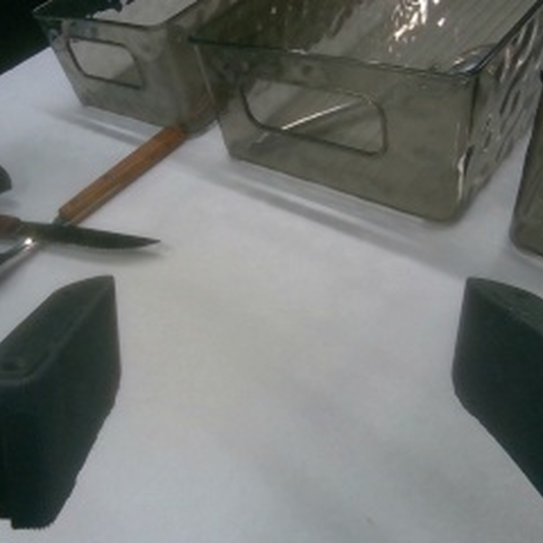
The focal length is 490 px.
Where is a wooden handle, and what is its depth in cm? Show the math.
Location: (166, 141)
Endpoints: (64, 219), (180, 130)
Size in pixels = sqrt((180 - 64)^2 + (219 - 130)^2) = 146 px
Actual size: about 9.8 cm
Distance from the camera = focal length * actual size / size in pixels = 490 * 9.8 / 146 = 32.9 cm
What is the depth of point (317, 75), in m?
0.218
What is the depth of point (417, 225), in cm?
23.7
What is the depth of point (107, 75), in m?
0.356
